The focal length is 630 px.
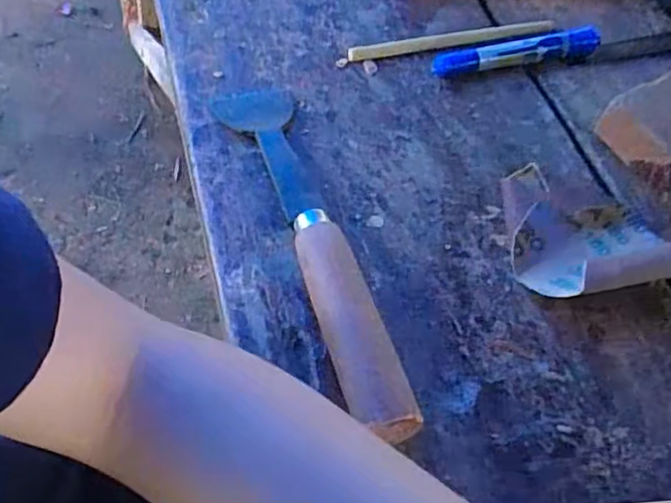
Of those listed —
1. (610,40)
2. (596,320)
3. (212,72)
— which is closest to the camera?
(596,320)

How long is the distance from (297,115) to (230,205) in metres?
0.089

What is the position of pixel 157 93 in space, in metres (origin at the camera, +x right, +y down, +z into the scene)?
(-0.386, -0.343, 1.361)

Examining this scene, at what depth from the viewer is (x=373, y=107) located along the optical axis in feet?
1.500

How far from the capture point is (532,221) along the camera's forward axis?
15.59 inches

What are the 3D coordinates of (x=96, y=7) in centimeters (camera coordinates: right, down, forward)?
(-60.5, -61.7, 158.4)

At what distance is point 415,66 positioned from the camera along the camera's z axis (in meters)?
0.482

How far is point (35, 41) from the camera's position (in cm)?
148.2

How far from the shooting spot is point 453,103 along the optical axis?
1.522ft

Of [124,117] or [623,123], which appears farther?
[124,117]

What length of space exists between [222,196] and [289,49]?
0.154 m

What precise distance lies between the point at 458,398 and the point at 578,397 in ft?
0.216

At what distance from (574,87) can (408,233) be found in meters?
0.203

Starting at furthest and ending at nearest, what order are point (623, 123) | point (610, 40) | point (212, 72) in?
point (610, 40) > point (212, 72) > point (623, 123)

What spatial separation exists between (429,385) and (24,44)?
1.498 metres

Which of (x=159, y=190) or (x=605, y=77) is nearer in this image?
(x=605, y=77)

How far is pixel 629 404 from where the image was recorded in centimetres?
34.2

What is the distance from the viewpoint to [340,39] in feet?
1.629

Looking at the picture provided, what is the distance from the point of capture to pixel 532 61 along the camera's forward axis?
1.597ft

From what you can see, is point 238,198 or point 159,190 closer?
point 238,198

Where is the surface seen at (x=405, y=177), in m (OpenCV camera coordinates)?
(0.047, -0.049, 0.422)

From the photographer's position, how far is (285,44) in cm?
48.8

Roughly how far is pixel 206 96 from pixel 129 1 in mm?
1017
